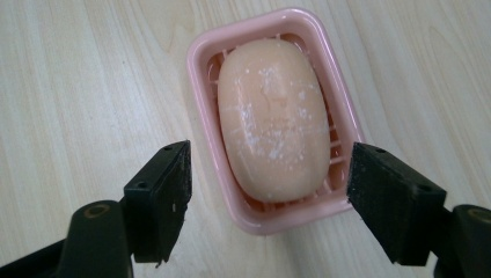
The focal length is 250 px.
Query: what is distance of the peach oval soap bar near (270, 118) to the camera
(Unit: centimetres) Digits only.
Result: 12.7
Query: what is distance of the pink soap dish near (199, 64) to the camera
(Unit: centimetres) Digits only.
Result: 14.2
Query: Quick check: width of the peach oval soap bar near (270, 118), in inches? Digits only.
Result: 2.2
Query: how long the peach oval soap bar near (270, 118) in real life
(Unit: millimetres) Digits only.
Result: 89
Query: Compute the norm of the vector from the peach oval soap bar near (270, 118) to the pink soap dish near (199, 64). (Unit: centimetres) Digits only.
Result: 5.2
